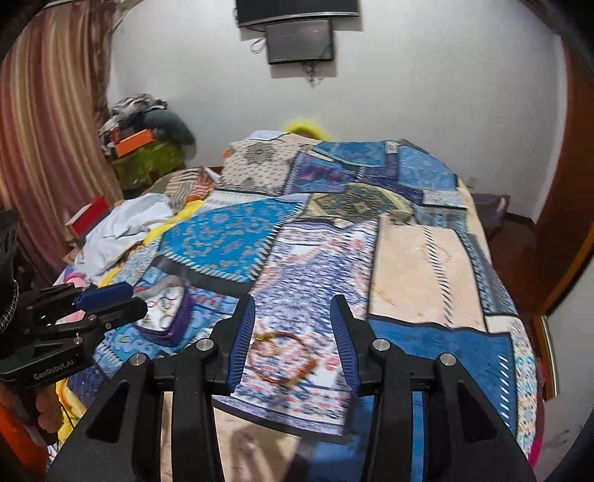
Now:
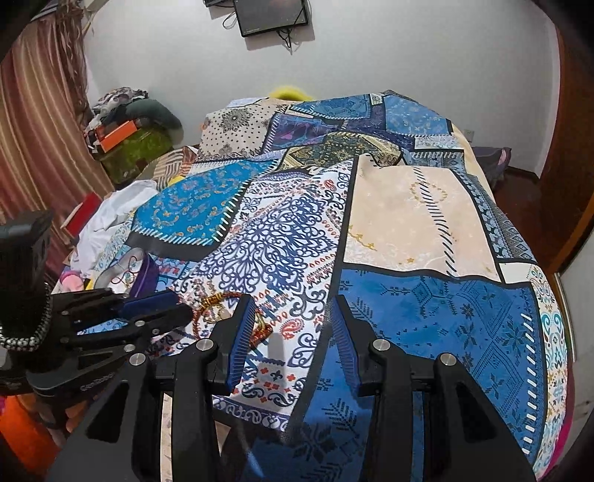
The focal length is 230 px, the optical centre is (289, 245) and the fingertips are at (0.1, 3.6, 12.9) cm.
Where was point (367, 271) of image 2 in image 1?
[388, 322]
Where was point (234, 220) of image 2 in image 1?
[267, 262]
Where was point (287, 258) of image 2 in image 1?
[327, 307]
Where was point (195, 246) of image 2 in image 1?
[230, 281]
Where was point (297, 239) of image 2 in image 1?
[334, 291]
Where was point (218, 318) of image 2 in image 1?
[272, 352]
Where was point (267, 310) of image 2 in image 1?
[313, 348]
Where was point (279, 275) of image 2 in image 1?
[321, 321]
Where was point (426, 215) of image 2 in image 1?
[433, 275]
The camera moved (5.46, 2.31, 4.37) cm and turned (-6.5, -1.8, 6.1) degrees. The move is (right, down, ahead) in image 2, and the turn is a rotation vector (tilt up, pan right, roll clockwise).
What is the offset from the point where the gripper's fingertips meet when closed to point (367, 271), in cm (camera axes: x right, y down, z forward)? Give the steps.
In image 1: (388, 322)
Lens distortion: too large to triangulate
Depth by eye ≈ 17.2 cm
Right of the camera ≈ 6.1 cm
Down from the camera ≈ 2.0 cm
From the fingertips = (right, down, depth) - fingertips = (6.1, 2.0, 17.2) - (0.1, 3.6, 12.9) = (6.0, -1.6, 4.3) cm
Between the fingers? no
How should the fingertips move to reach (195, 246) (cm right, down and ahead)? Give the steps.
In image 1: (230, 281)
Lens distortion: too large to triangulate
Depth by eye ≈ 29.2 cm
Right of the camera ≈ -12.7 cm
Down from the camera ≈ 0.2 cm
From the fingertips = (right, down, depth) - fingertips = (-12.7, 0.2, 29.2) - (0.1, 3.6, 12.9) = (-12.8, -3.4, 16.3) cm
Between the fingers? no
